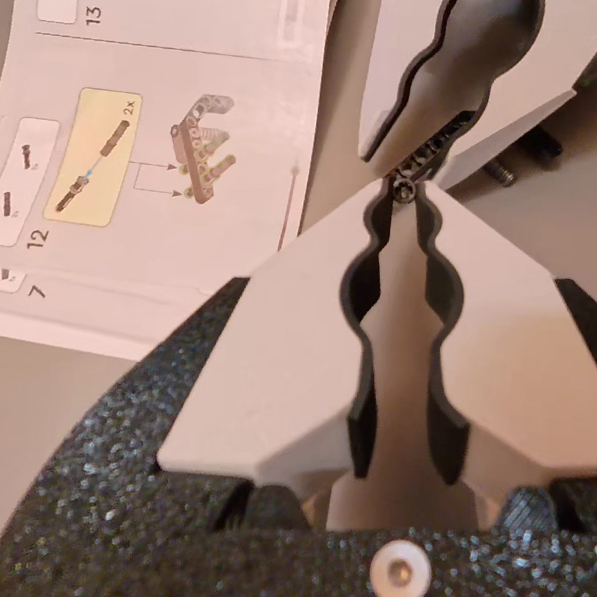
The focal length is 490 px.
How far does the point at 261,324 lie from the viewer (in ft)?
0.296

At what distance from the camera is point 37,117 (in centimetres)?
22.1

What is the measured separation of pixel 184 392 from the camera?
8.1cm

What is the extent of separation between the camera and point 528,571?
50mm

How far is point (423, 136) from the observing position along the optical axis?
19.4cm

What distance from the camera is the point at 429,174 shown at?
16.6 cm

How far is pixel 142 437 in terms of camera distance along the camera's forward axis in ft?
0.251

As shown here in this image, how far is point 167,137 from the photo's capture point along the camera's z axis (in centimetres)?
20.8
